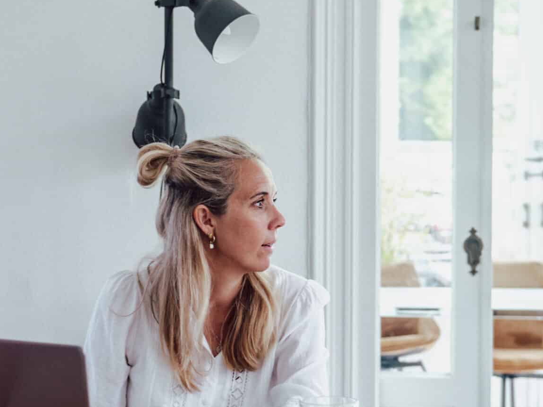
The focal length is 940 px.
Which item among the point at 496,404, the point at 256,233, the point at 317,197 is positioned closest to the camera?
the point at 256,233

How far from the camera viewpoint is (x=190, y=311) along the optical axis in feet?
6.51

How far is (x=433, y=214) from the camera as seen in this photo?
10.0 feet

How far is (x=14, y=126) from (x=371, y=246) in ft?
3.62

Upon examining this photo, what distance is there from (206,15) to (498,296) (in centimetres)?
274

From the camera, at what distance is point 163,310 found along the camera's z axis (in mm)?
1978

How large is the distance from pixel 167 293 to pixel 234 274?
17 cm

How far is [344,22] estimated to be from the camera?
273cm

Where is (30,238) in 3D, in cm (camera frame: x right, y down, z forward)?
(-71, 10, 275)

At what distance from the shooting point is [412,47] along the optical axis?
307 centimetres

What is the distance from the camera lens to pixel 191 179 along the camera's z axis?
2.11 metres

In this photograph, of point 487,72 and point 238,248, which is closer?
point 238,248

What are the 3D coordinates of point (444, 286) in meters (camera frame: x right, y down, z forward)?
(0.55, 0.27, 3.06)

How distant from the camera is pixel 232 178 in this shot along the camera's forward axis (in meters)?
2.11

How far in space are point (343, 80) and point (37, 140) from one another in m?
0.91

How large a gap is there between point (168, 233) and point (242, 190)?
0.20 metres

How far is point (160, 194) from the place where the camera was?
250 centimetres

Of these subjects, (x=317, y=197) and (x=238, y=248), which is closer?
(x=238, y=248)

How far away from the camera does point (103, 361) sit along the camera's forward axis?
1942mm

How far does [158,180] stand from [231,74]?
370mm

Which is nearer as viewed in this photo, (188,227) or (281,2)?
(188,227)

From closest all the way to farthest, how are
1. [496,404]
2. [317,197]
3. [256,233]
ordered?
[256,233] < [317,197] < [496,404]

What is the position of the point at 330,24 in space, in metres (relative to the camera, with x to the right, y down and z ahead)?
(0.17, -0.51, 2.72)
